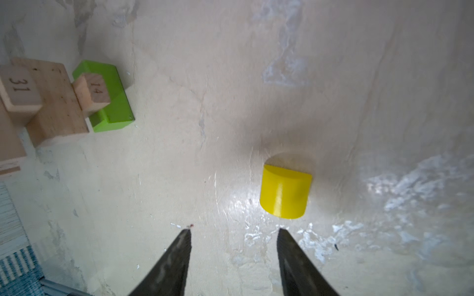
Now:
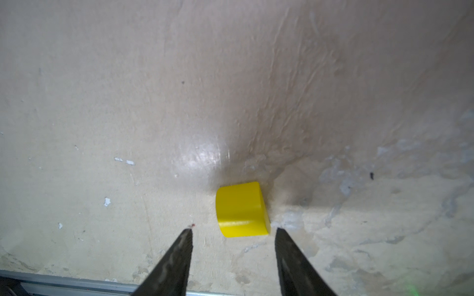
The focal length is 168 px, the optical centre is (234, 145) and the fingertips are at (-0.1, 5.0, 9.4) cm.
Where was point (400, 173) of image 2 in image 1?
[358, 246]
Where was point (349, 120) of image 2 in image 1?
[306, 206]
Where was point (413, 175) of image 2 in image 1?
[369, 249]
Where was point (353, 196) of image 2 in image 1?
[328, 263]
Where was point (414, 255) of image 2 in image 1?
out of view
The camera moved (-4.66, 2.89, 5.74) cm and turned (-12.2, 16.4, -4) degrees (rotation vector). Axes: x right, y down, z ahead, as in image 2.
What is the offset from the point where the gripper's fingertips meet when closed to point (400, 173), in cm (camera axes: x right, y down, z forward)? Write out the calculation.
Match in image 1: (358, 246)
Lens distortion: small
With the camera's turn undone = (358, 246) rotated by (12.2, -16.4, 4) degrees = (284, 197)
Parallax in x = 284 − 400 = -116 px
Pixels from centre = 284 − 234 = 50 px
Depth = (focal length × move right − pixels from centre × move ahead) ÷ parallax = (168 × (-4.66) − 50 × 5.74) ÷ (-116) = (-782.88 − 287) ÷ (-116) = -1069.88 ÷ (-116) = 9.2 cm
Right of the camera ≈ 9.2 cm
Down from the camera ≈ 1.4 cm
From the fingertips = (right, down, depth) − fingertips = (9.2, 1.4, 9.2) − (-0.1, 5.0, 9.4) = (9.3, -3.6, -0.2) cm
If I closed now, would that point be between the fingertips? no
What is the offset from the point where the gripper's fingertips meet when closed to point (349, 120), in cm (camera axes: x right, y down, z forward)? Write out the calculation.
Match in image 1: (306, 206)
Lens distortion: small
With the camera's turn undone = (306, 206) rotated by (12.2, -16.4, 4) degrees = (249, 168)
Parallax in x = 249 − 349 = -100 px
Pixels from centre = 249 − 234 = 15 px
Depth = (focal length × move right − pixels from centre × move ahead) ÷ parallax = (168 × (-4.66) − 15 × 5.74) ÷ (-100) = (-782.88 − 86.1) ÷ (-100) = -868.98 ÷ (-100) = 8.7 cm
Right of the camera = (x − centre x) × depth ÷ focal length = (349 − 234) × 8.7 ÷ 168 = 6.0 cm
Down from the camera = (y − centre y) × depth ÷ focal length = (120 − 145) × 8.7 ÷ 168 = -1.3 cm
From the fingertips = (right, down, depth) − fingertips = (6.0, -1.3, 8.7) − (-0.1, 5.0, 9.4) = (6.1, -6.3, -0.7) cm
If I closed now, would that point be between the fingertips? no
